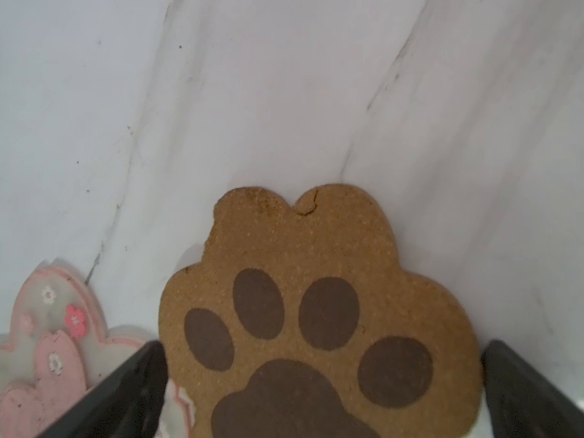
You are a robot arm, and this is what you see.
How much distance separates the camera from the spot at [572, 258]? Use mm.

Measured from the camera, the spot at [572, 258] is 85 millimetres away.

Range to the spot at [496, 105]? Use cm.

The distance from the camera to the spot at [496, 105] is 8.7 centimetres.

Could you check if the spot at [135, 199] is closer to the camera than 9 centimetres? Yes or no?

no

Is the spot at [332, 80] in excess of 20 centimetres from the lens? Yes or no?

no

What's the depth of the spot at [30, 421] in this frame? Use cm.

Looking through the camera, the spot at [30, 421] is about 19.0 centimetres away.

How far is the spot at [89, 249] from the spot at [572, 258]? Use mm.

The direct distance between the spot at [89, 249] and the spot at [572, 258] works out to 191 millimetres.

